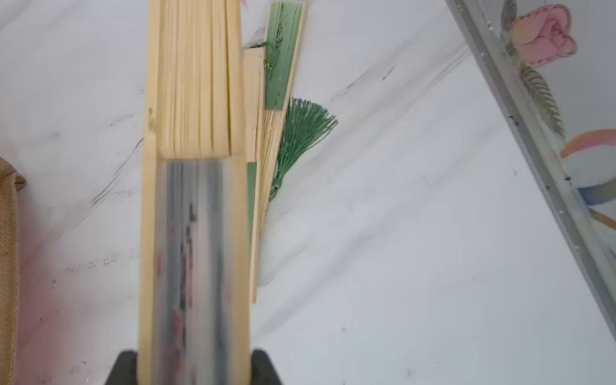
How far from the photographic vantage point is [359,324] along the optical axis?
0.345 metres

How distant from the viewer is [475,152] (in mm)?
380

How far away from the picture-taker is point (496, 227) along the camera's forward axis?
0.369 m

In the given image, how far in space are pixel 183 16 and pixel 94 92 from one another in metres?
0.335

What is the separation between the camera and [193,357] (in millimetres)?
79

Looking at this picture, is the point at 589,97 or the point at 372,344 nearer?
the point at 372,344

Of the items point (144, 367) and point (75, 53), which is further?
point (75, 53)

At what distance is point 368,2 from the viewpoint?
15.91 inches

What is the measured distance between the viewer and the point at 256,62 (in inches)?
14.71

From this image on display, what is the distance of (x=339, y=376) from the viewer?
0.335 meters

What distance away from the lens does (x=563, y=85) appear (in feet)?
1.333

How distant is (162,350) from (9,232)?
12.02 inches

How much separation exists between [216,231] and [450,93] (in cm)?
34.5

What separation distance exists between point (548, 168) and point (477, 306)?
0.159 meters

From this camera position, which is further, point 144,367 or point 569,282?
point 569,282

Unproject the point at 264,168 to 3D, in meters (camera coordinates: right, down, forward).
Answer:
(-0.041, -0.021, 0.359)

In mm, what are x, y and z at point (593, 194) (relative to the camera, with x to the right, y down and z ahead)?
(222, -3, 416)
